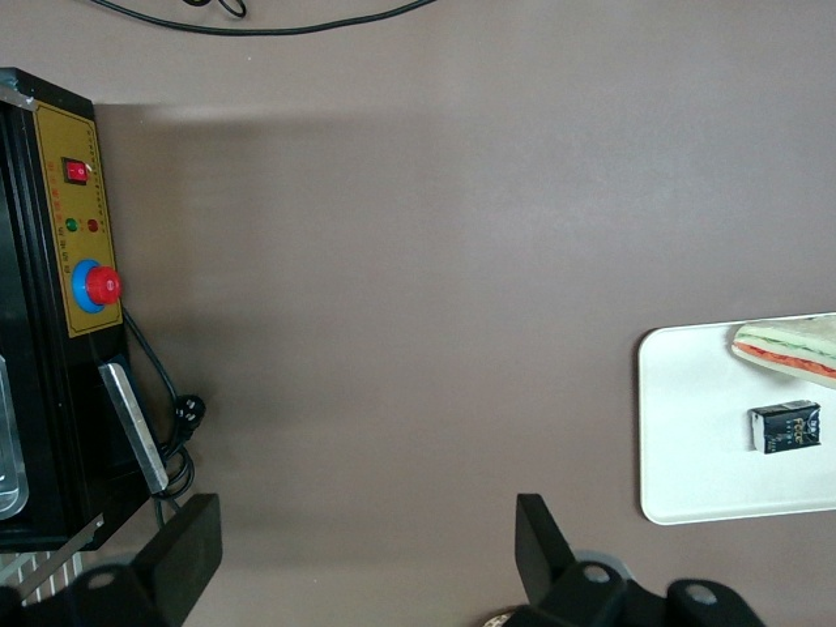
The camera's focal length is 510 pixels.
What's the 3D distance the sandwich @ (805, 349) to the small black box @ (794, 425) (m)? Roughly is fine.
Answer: 0.12 meters
